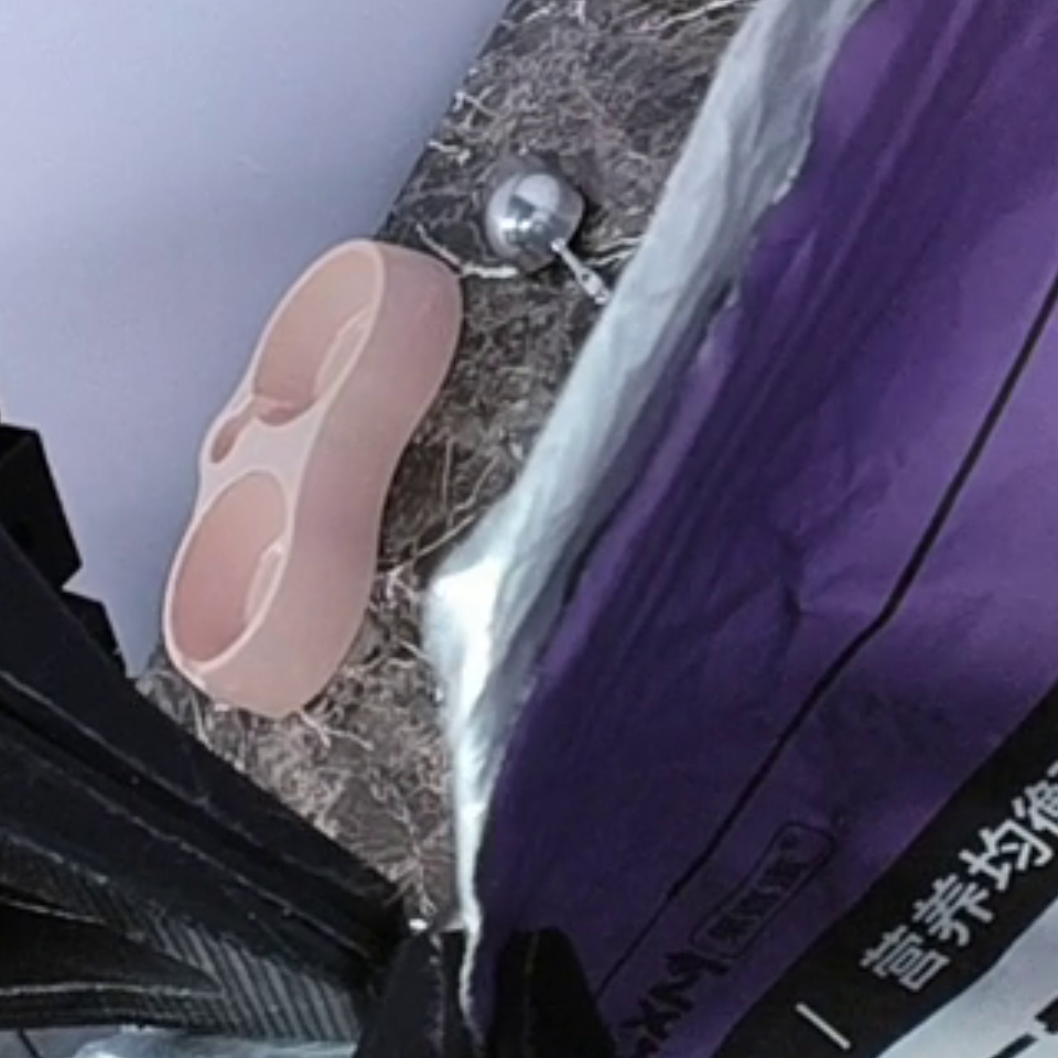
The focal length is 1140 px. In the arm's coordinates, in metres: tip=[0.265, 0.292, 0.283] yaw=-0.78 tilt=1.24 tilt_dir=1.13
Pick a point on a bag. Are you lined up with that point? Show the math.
Bag: at (996, 649)
Spot straight below the gripper: (652, 1003)
Gap right in the image ≈ 0.045 m
Gap up in the image ≈ 0.024 m
Image right, in the arm's axes = (cos(yaw), sin(yaw)) = (cos(-0.78), sin(-0.78)) = (0.711, -0.703)
Image up, in the arm's axes = (-sin(yaw), cos(yaw)) = (0.703, 0.711)
Move = gap right · image right + gap up · image up = 0.045 · (0.711, -0.703) + 0.024 · (0.703, 0.711) = (0.049, -0.015) m
New position = tip + move = (0.265, 0.292) + (0.049, -0.015) = (0.314, 0.277) m
Length of the move = √(0.049² + (-0.015)²) = 0.051 m
Lined up (within 0.02 m)? 0.051 ≥ 0.02, so no
